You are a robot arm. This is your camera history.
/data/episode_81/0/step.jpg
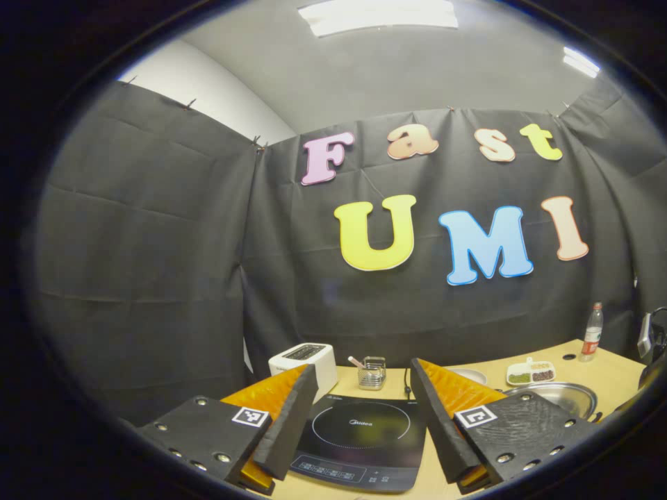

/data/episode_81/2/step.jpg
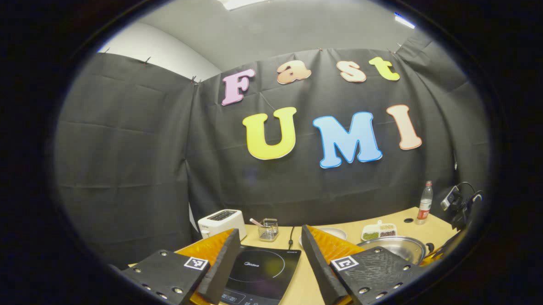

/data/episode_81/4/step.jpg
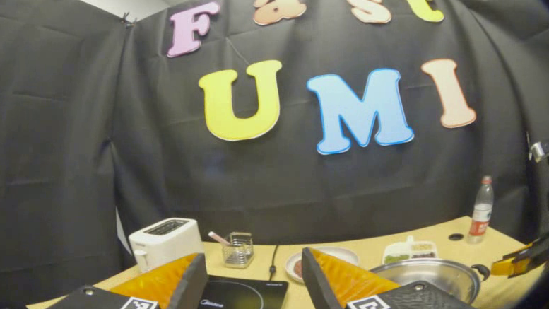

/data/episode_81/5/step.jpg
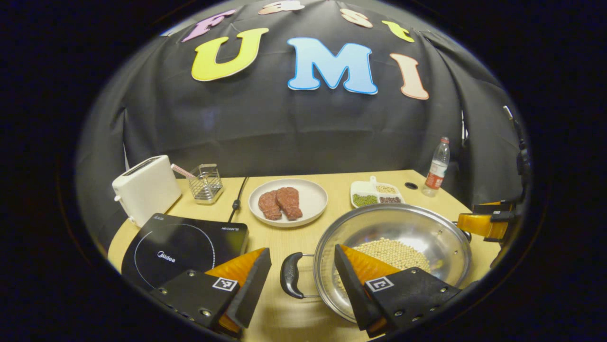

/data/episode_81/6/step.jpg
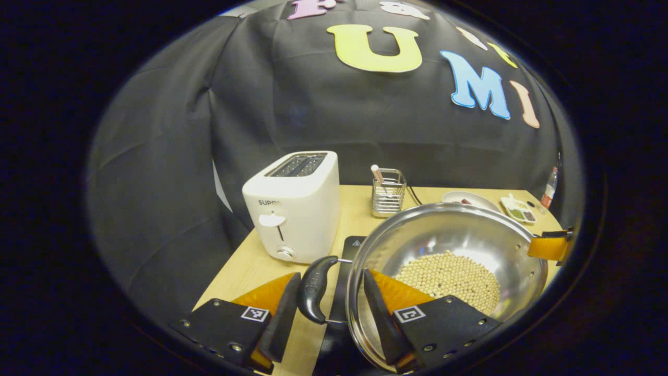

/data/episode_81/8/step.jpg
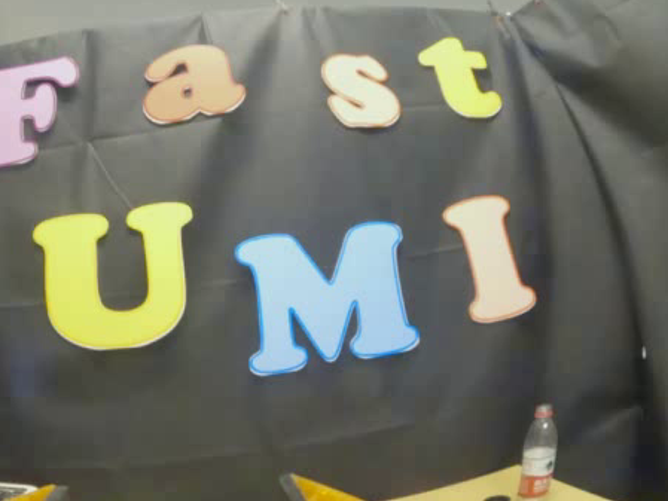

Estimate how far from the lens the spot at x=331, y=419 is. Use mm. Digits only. 950
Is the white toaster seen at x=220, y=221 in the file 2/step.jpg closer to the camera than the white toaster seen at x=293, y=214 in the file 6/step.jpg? no
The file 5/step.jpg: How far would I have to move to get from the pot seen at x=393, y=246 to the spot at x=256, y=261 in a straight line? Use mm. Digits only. 247
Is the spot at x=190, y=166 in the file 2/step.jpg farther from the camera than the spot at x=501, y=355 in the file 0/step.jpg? yes
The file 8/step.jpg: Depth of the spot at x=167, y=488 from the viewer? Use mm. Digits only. 837
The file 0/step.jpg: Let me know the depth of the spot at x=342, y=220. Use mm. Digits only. 945
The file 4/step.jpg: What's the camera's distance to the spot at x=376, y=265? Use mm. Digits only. 521
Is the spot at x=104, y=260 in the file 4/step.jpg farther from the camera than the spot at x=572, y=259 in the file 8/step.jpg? no
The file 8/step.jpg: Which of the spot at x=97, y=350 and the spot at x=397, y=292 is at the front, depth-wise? spot at x=97, y=350
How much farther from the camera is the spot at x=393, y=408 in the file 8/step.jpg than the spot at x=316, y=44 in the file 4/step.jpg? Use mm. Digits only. 181
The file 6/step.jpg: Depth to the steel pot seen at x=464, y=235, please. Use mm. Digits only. 187
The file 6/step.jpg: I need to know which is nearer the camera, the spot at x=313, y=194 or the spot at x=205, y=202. spot at x=313, y=194
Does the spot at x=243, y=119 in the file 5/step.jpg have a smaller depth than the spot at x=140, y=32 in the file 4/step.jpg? yes
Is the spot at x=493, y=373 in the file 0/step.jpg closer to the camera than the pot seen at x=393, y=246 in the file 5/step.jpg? no
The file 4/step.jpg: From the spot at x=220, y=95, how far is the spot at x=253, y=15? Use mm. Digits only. 471
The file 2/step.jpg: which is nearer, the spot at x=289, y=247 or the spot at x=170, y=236 spot at x=289, y=247
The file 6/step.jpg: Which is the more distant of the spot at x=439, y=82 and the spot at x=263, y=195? spot at x=439, y=82
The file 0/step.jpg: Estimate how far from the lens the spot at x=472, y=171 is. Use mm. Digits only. 777
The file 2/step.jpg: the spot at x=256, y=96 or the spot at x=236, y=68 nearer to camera spot at x=256, y=96
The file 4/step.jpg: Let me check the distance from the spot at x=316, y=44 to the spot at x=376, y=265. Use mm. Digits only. 902
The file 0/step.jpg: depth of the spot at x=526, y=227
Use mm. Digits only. 642
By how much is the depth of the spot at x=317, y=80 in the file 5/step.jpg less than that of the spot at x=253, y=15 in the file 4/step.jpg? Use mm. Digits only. 385
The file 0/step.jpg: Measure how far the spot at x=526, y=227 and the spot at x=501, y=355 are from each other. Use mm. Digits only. 601
